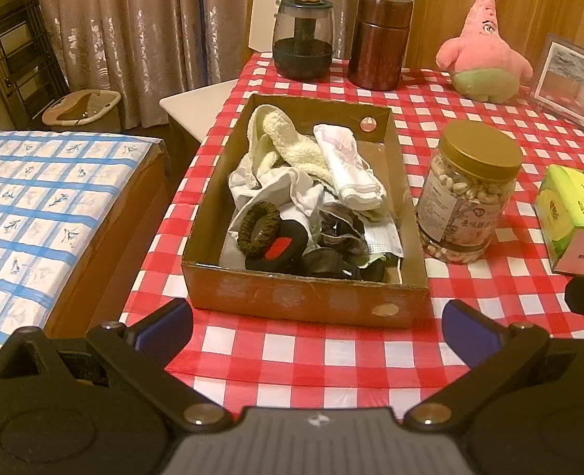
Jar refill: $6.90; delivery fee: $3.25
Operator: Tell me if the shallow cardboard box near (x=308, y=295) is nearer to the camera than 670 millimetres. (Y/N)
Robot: Y
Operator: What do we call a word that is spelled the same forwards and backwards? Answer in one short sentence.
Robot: It is called a palindrome.
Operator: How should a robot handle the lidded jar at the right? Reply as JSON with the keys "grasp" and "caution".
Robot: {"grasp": "hold firmly around the sides of the body", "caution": "keep it upright and do not lift by the lid"}
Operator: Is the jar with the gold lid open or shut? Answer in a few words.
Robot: Shut
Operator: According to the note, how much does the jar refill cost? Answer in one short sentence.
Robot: The jar refill costs $6.90.
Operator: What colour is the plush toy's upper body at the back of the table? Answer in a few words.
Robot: Pink
